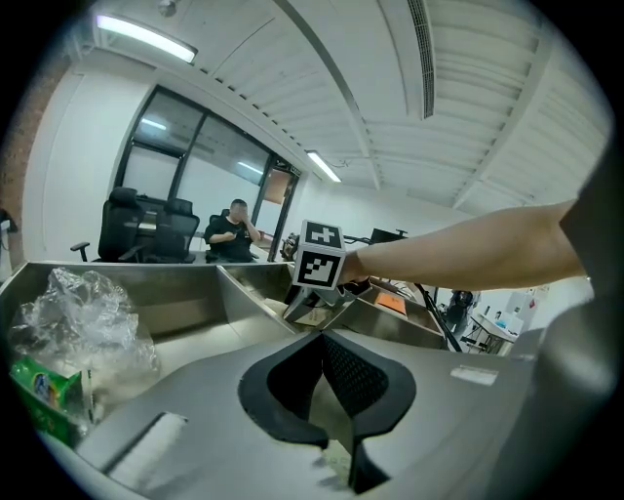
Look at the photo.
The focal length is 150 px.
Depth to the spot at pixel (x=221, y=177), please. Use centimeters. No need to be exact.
228 cm
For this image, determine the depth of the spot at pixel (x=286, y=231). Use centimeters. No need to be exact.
374 cm
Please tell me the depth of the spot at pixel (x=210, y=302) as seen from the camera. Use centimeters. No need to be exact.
24 cm
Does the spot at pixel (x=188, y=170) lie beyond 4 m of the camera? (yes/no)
no
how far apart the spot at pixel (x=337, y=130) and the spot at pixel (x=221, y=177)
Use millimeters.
2179 mm
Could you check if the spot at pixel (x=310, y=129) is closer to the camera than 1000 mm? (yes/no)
no
